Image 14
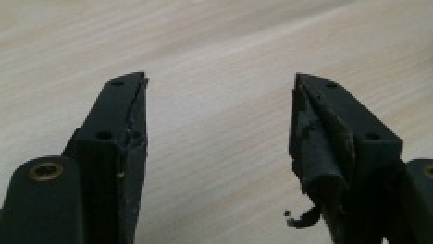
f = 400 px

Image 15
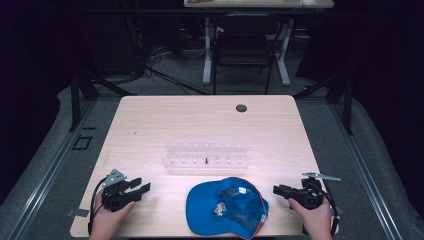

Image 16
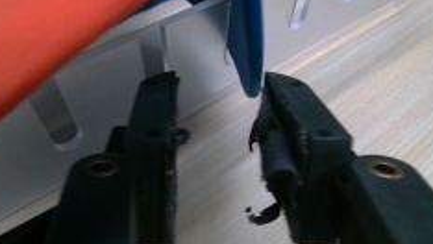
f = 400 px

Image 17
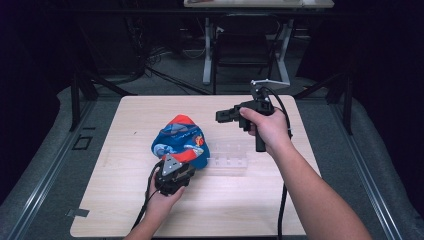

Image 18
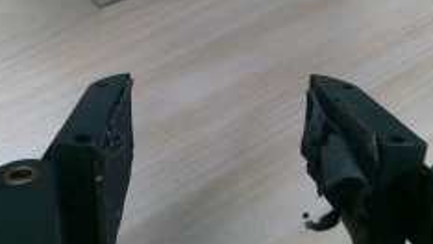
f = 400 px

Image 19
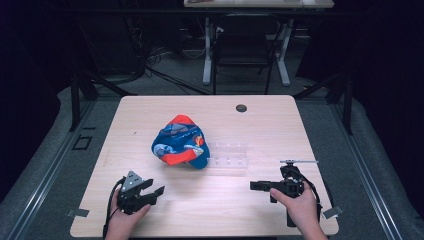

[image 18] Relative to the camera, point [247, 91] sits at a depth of 16.8 cm.
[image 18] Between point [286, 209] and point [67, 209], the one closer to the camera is point [67, 209].
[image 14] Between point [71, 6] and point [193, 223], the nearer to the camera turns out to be point [193, 223].
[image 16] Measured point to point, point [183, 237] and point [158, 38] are 7.9 cm apart.
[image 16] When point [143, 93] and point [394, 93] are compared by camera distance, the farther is point [394, 93].
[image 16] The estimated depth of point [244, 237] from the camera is 16.4 cm.
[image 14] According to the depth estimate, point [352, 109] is 8.5 cm from the camera.
